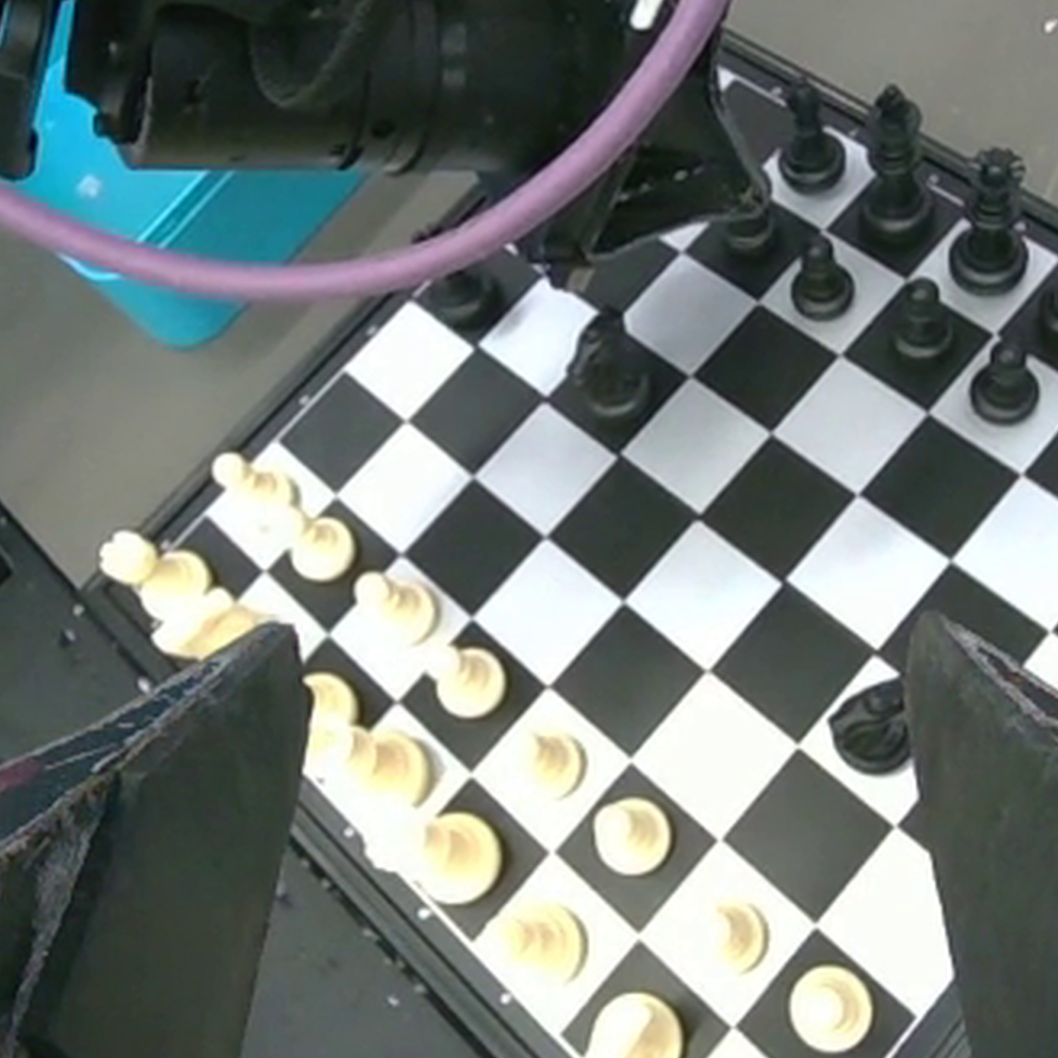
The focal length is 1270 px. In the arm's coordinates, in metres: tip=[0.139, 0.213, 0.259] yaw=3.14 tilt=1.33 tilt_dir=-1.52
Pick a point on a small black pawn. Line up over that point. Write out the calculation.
Small black pawn: at (1008, 387)
Spot straight below the gripper: (789, 904)
Offset right in the picture: about 0.077 m
Offset up in the picture: about 0.144 m
Picture right, in the arm's axes = (cos(yaw), sin(yaw)) = (cos(3.14), sin(3.14)) = (-1.000, 0.002)
Picture up, in the arm's axes = (-sin(yaw), cos(yaw)) = (-0.002, -1.000)
Move = offset right * picture right + offset up * picture up = 0.077 * (-1.000, 0.002) + 0.144 * (-0.002, -1.000) = (-0.077, -0.144) m
Goal = tip + move = (0.139, 0.213) + (-0.077, -0.144) = (0.062, 0.069) m
Distance to move = sqrt((-0.077)^2 + (-0.144)^2) = 0.163 m
Already lined up (within 0.02 m)? 0.163 >= 0.02, so no
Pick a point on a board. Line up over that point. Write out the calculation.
Board: at (686, 577)
Spot straight below the gripper: (789, 904)
Offset right in the picture: about -0.026 m
Offset up in the picture: about 0.099 m
Picture right, in the arm's axes = (cos(yaw), sin(yaw)) = (cos(3.14), sin(3.14)) = (-1.000, 0.002)
Picture up, in the arm's axes = (-sin(yaw), cos(yaw)) = (-0.002, -1.000)
Move = offset right * picture right + offset up * picture up = -0.026 * (-1.000, 0.002) + 0.099 * (-0.002, -1.000) = (0.026, -0.099) m
Goal = tip + move = (0.139, 0.213) + (0.026, -0.099) = (0.165, 0.114) m
Distance to move = sqrt(0.026^2 + (-0.099)^2) = 0.102 m
Already lined up (within 0.02 m)? 0.102 >= 0.02, so no
